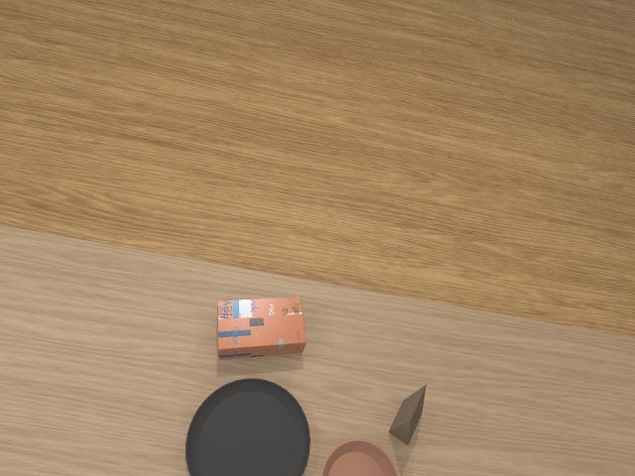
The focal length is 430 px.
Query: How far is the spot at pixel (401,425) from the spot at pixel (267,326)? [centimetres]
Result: 20
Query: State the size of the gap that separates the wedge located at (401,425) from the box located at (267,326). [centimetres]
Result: 14
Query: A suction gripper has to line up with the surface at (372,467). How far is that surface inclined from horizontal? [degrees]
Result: 1
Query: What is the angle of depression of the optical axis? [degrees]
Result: 55
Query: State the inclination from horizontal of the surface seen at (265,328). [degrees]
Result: 0
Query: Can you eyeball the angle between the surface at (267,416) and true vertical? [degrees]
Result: 90
